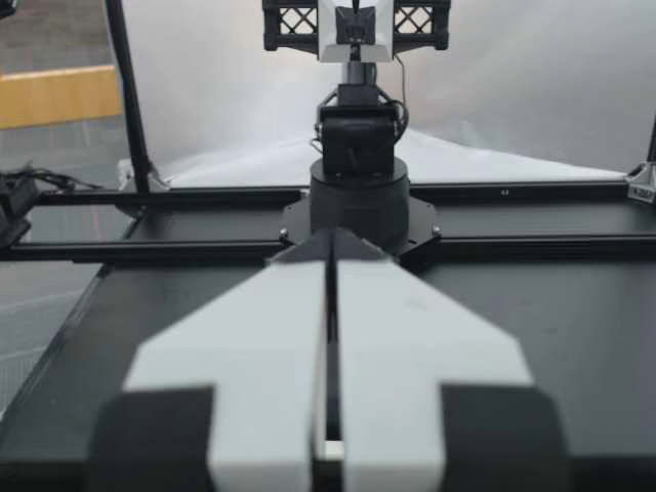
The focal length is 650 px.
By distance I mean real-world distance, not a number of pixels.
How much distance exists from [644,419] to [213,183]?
68.5 cm

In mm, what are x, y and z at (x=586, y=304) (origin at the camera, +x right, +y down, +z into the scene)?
(274, 52, 683)

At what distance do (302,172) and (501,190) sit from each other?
0.308m

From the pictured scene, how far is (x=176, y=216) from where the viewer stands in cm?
90.5

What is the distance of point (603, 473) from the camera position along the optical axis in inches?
19.01

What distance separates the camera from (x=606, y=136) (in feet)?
3.483

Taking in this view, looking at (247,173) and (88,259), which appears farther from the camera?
(247,173)

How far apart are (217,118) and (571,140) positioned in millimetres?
586

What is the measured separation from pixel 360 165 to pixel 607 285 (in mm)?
310

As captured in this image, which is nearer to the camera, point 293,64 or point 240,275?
point 240,275

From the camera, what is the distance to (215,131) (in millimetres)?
1070

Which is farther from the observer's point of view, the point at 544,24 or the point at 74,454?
the point at 544,24

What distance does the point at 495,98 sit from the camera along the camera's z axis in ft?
3.607

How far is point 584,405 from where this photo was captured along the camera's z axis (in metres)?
0.546

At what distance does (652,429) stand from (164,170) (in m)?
0.792

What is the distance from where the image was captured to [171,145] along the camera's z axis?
3.423 feet

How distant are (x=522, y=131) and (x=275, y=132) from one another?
42.0cm

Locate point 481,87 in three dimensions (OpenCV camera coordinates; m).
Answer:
(0.263, -0.283, 1.097)

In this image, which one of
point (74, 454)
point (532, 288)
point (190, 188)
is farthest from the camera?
point (190, 188)

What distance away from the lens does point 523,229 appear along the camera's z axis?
2.795 feet

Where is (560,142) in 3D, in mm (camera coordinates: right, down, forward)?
(394, -189, 1094)

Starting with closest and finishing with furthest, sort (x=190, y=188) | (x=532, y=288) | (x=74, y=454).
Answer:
(x=74, y=454) → (x=532, y=288) → (x=190, y=188)

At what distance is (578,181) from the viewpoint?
948mm
